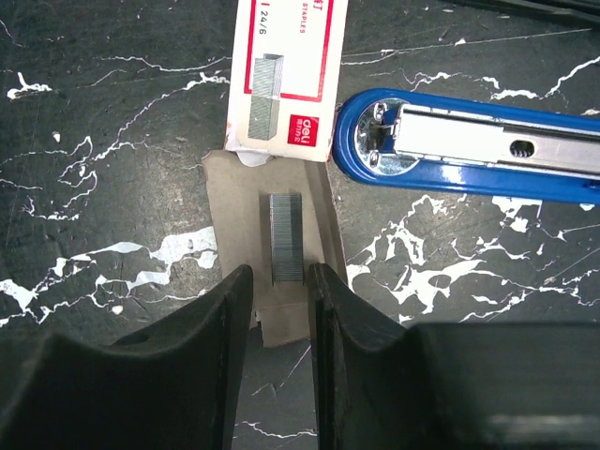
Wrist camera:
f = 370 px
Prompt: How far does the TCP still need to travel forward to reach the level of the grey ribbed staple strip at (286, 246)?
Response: 8 millimetres

